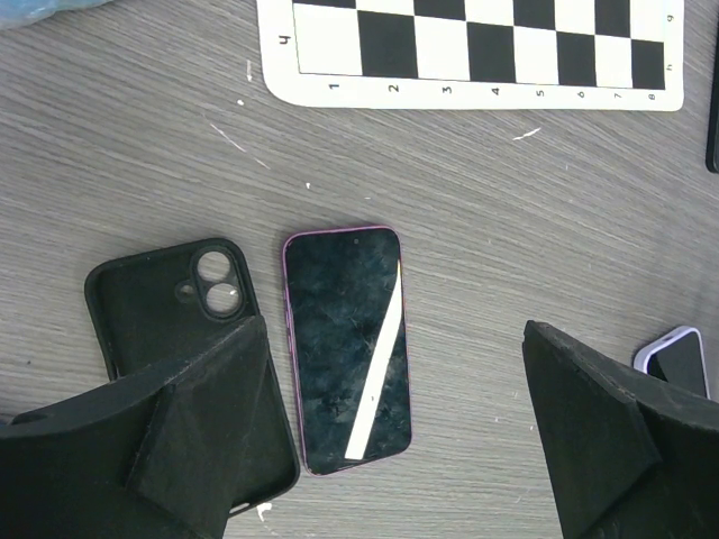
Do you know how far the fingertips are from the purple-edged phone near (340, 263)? roughly 13.8 centimeters
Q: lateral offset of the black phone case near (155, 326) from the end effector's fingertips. Maybe 12.2 centimeters left.
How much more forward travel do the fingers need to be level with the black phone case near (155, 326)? Around 5.5 centimeters to go.
